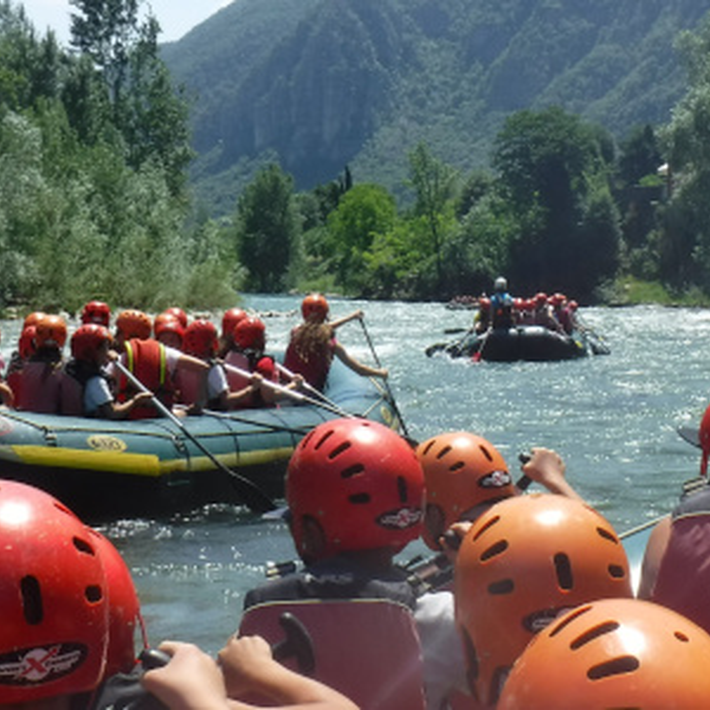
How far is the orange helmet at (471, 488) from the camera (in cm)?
424.2
